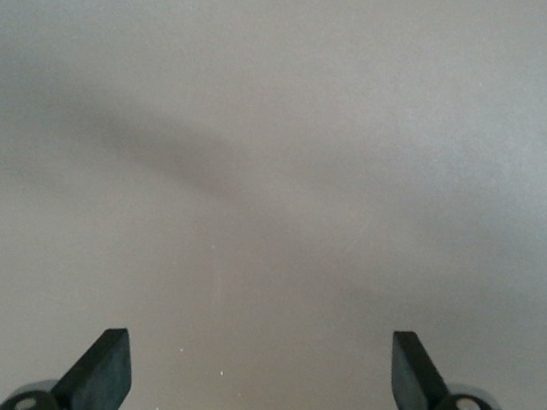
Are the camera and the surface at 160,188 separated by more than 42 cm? no
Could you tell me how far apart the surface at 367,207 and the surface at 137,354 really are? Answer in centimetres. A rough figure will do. 20 cm
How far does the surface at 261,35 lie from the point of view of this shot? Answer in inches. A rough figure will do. 10 in
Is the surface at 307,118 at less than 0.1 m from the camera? no
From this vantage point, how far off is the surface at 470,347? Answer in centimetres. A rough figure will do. 34 cm
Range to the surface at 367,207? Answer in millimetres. 305 mm
